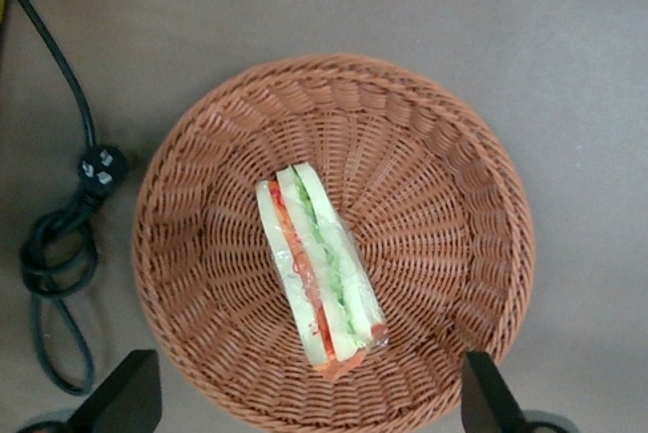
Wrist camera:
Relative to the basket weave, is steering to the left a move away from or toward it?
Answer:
away from
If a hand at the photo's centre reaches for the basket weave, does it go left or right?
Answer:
right
